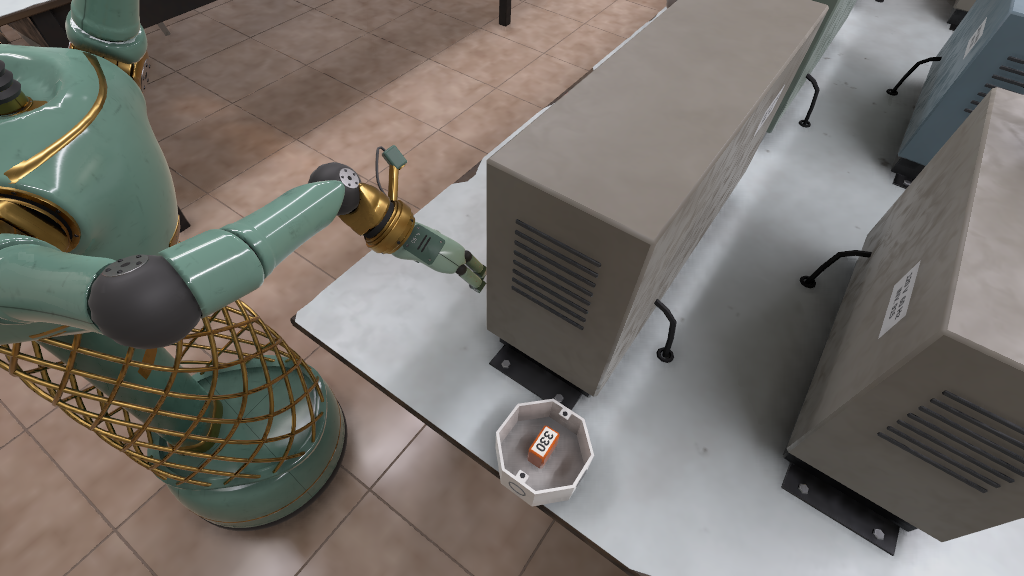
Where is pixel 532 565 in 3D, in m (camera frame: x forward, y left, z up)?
(1.207, -0.048, -0.656)

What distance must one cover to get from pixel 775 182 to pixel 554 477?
0.666m

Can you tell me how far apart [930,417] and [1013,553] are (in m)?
0.288

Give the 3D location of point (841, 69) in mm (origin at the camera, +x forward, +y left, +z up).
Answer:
(1152, -743, 493)

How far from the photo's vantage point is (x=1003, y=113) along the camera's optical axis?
21.44 inches

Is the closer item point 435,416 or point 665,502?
point 665,502

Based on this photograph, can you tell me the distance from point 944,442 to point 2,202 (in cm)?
87.9

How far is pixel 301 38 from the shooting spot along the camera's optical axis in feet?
8.681

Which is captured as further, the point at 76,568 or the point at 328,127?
the point at 328,127

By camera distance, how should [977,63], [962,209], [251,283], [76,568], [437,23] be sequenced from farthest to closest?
[437,23] → [76,568] → [977,63] → [962,209] → [251,283]

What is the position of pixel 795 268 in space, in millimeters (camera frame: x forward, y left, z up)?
(781, -433, 30)

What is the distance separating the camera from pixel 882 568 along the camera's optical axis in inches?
20.93

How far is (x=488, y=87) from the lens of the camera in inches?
95.95

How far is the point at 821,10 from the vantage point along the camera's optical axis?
2.080 ft

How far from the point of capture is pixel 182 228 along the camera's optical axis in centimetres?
179.3

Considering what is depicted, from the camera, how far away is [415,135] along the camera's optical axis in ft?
7.180

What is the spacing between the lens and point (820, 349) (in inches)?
27.29

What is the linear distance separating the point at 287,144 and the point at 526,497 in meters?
2.012

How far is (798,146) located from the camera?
3.182 ft

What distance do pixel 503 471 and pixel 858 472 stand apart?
35.8 centimetres

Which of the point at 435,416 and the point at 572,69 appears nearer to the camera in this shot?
the point at 435,416

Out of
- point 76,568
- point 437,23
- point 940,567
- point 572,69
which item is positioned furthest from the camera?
point 437,23

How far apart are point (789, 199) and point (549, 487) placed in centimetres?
65.2
